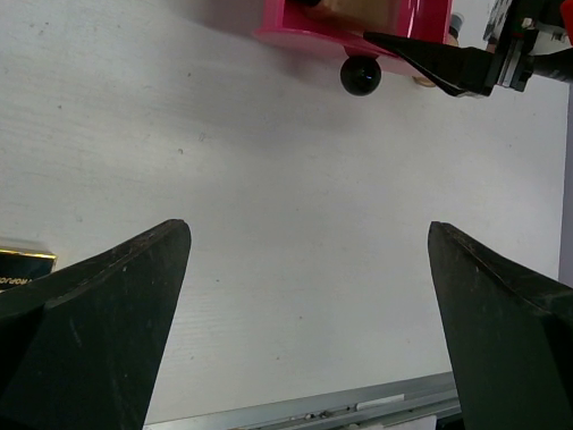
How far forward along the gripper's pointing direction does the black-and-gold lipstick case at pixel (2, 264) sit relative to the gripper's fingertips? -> 1.2 inches.
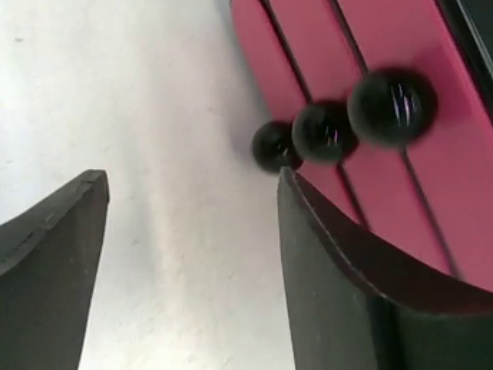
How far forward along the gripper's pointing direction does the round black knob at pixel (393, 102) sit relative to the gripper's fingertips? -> 1.7 inches.
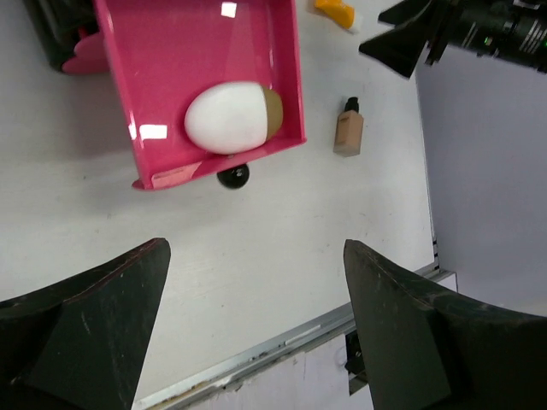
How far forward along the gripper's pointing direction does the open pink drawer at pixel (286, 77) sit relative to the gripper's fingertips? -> 8.7 inches.
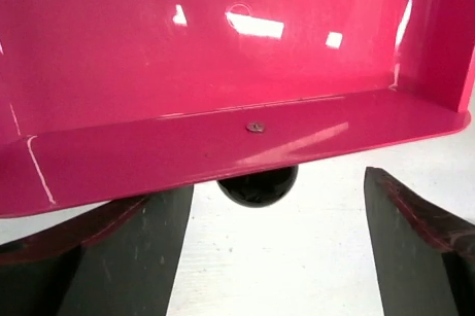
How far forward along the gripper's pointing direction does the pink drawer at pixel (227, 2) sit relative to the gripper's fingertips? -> 1.4 inches.
